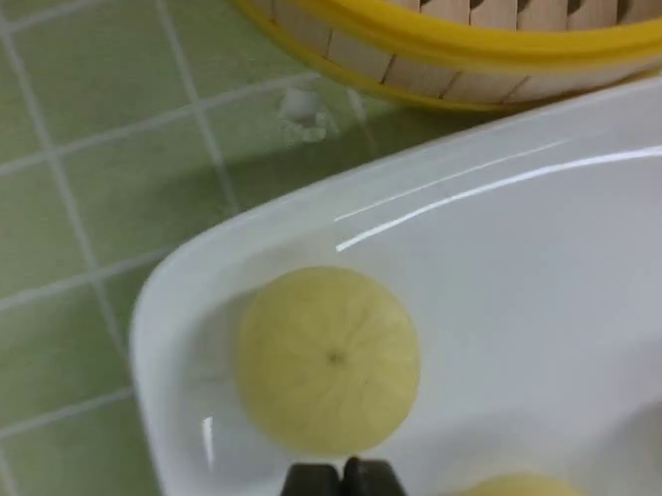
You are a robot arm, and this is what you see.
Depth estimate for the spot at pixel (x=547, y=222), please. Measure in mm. Approx. 287 millimeters
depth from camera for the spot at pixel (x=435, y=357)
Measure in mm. Approx. 283 millimeters
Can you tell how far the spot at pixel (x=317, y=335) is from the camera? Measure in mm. Approx. 247 millimeters
